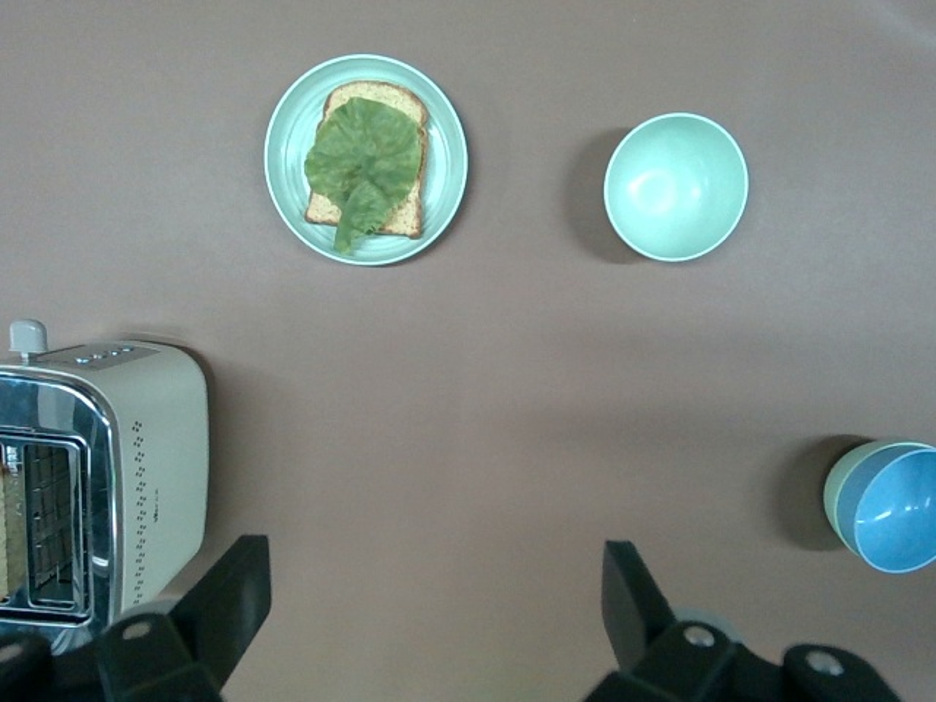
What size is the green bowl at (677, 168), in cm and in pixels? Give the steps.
Physical size: about 13.7 cm
Opposite edges: (676, 113), (676, 261)
Size in the image = 261 - 113 = 148 px
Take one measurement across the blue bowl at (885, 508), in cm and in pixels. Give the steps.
Physical size: about 12.8 cm
Opposite edges: (885, 449), (885, 571)
Size in the image = 571 - 449 = 122 px
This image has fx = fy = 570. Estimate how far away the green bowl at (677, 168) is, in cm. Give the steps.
Depth = focal length * physical size / size in the image = 570 * 13.7 / 148 = 52.8 cm
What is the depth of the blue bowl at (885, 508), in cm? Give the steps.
Depth = focal length * physical size / size in the image = 570 * 12.8 / 122 = 59.8 cm
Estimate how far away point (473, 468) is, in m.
0.63
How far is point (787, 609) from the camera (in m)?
0.65
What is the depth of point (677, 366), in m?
0.61
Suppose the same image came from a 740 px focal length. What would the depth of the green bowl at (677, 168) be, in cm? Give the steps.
Depth = focal length * physical size / size in the image = 740 * 13.7 / 148 = 68.5 cm
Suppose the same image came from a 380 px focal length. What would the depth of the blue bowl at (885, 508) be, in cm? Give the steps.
Depth = focal length * physical size / size in the image = 380 * 12.8 / 122 = 39.9 cm
